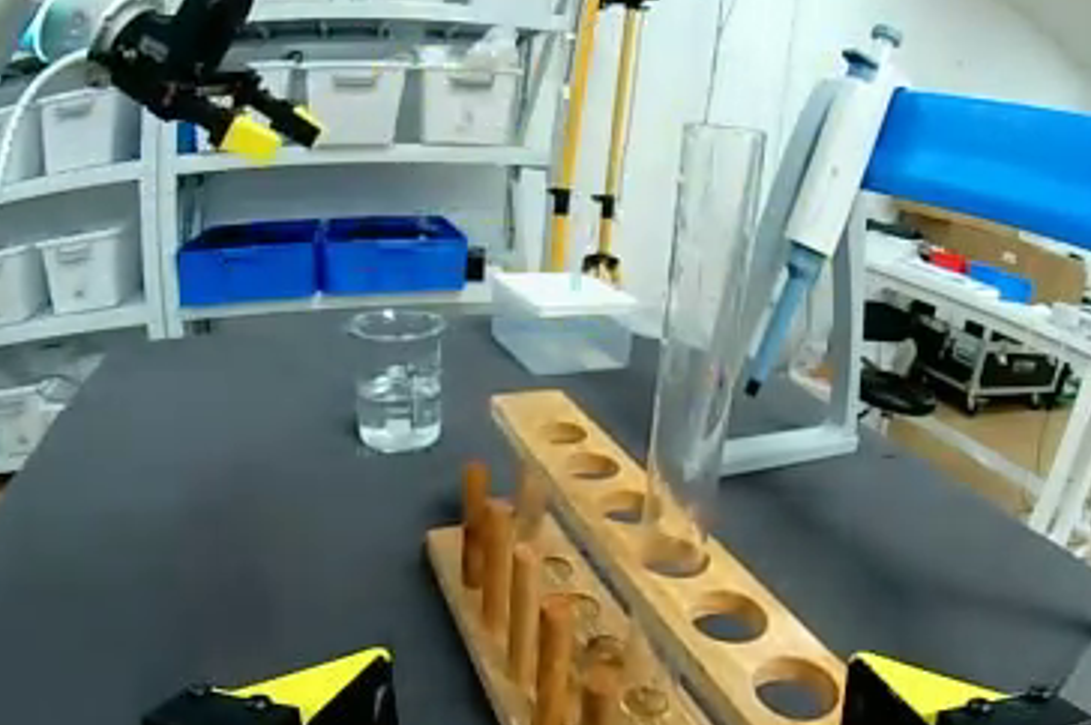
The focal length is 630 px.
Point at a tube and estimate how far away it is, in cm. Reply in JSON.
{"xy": [720, 160], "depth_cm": 13.9}
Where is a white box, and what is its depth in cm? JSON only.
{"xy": [469, 106], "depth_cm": 153.2}
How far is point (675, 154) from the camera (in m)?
2.47
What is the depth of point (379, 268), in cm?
160.1
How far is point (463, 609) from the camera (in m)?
0.26
